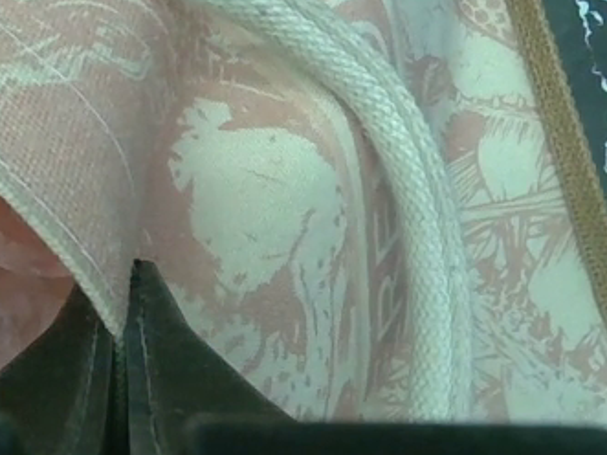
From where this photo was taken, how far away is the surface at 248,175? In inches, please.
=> About 6.0 inches
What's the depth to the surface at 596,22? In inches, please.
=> About 14.6 inches
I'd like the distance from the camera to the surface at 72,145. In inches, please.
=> About 4.5 inches
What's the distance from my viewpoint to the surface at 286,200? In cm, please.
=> About 15.6 centimeters
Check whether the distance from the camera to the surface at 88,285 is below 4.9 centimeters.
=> No
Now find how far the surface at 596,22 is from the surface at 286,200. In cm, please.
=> About 26.4 centimeters
